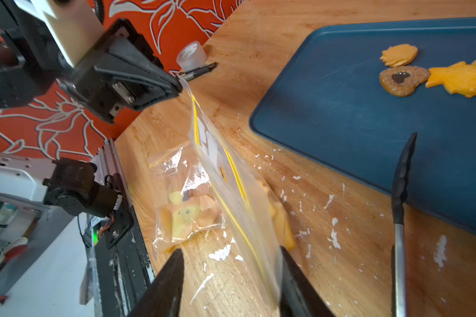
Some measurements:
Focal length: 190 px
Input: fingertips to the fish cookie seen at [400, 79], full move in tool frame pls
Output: right by 23.5 centimeters, up by 4.7 centimeters and forward by 22.0 centimeters
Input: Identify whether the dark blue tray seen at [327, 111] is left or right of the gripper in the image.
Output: right
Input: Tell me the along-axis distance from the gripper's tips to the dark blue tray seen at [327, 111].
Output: 24.4 centimeters
